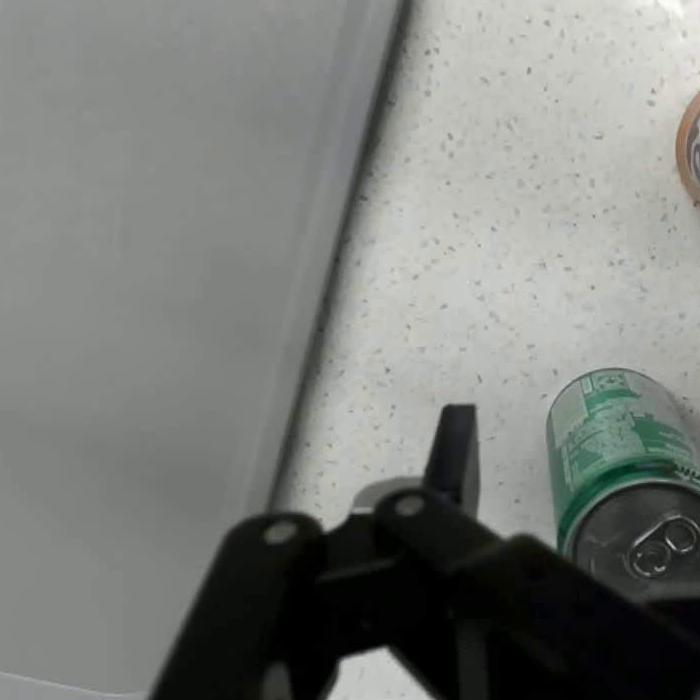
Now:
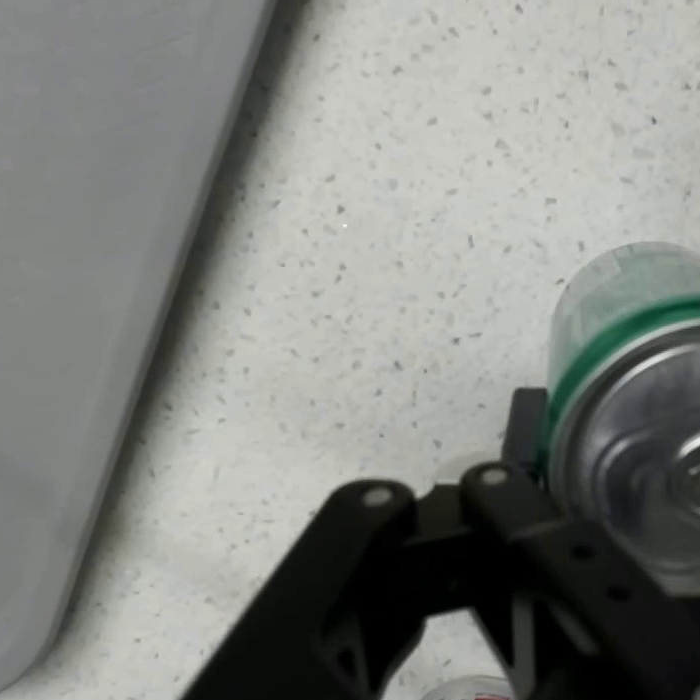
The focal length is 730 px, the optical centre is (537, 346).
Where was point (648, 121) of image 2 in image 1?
[588, 288]
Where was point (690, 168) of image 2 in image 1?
[621, 314]
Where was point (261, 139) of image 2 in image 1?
[327, 332]
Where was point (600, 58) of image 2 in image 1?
[552, 253]
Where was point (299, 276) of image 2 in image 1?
[364, 416]
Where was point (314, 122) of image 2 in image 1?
[363, 316]
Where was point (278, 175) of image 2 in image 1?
[342, 353]
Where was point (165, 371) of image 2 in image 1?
[276, 492]
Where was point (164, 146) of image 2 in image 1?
[261, 346]
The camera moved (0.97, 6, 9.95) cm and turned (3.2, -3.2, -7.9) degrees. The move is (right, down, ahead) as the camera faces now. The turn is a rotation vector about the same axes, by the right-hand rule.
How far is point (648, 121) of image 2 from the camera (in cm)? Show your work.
Match in image 1: (588, 288)
Lens distortion: small
Corrected for the turn = (588, 288) rotated by (-3.2, 3.2, 7.9) degrees = (634, 339)
Parallax in y = 339 - 121 = 218 px
Pixels from centre = 339 - 346 = -7 px
Depth = (focal length * move down - pixels from centre * move ahead) / parallax = (730 * 6 - (-7) * 9.95) / 218 = (4380 - (-69.65)) / 218 = 4449.65 / 218 = 20.4 cm
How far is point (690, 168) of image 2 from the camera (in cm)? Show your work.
Match in image 1: (621, 314)
Lens distortion: small
Corrected for the turn = (621, 314) rotated by (-3.2, 3.2, 7.9) degrees = (663, 369)
Parallax in y = 369 - 168 = 201 px
Pixels from centre = 369 - 346 = 23 px
Depth = (focal length * move down - pixels from centre * move ahead) / parallax = (730 * 6 - 23 * 9.95) / 201 = (4380 - 228.85) / 201 = 4151.15 / 201 = 20.7 cm
